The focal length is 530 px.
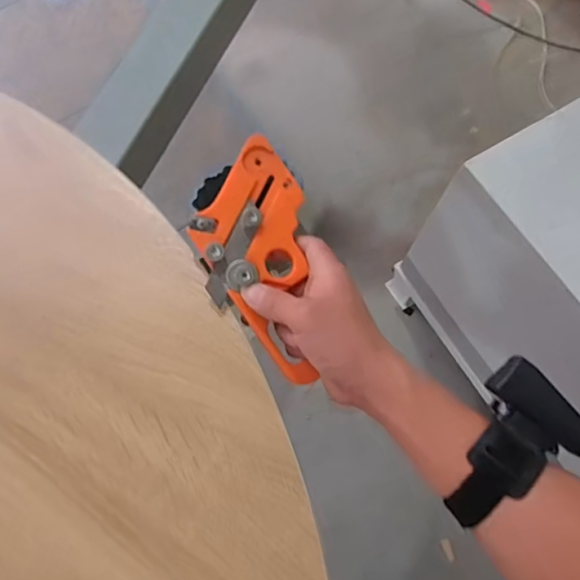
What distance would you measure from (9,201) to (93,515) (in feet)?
0.851

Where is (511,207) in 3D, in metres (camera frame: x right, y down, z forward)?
(0.289, -0.110, 0.718)

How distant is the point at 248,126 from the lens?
3.796 feet

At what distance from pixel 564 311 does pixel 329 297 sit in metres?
0.479

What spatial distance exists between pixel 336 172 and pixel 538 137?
0.689m

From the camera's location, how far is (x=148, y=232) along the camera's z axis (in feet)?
1.380

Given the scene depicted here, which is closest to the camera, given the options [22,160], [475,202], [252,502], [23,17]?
[252,502]

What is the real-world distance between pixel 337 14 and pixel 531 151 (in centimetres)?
93.7

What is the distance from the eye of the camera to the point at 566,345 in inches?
29.54

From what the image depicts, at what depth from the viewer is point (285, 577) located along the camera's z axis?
1.146 ft

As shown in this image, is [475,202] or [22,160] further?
[475,202]

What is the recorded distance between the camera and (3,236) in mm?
418

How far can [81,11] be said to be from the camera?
1276 millimetres

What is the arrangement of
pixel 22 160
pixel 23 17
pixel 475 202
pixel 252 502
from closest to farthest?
pixel 252 502 → pixel 22 160 → pixel 475 202 → pixel 23 17

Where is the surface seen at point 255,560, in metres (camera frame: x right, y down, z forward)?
(-0.025, 0.179, 0.353)

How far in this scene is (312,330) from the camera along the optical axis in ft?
1.186

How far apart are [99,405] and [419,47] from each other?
1.446 metres

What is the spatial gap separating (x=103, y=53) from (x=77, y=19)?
0.140m

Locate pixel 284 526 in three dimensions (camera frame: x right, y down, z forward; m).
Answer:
(-0.006, 0.158, 0.358)

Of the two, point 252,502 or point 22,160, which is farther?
point 22,160

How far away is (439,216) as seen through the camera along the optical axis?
0.864 meters

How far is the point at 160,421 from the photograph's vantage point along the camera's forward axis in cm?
38.0
